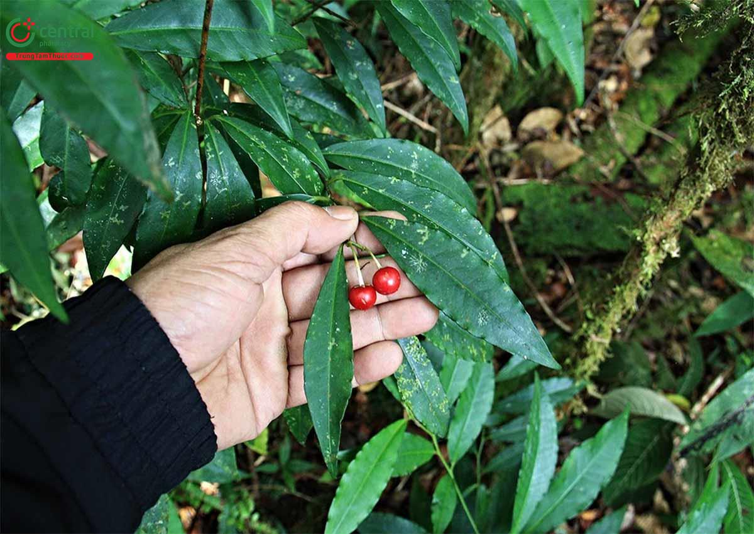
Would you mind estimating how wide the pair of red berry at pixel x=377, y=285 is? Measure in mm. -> It measures about 27 mm.
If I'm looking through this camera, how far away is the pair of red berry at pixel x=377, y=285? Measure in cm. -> 43.1 cm or so.
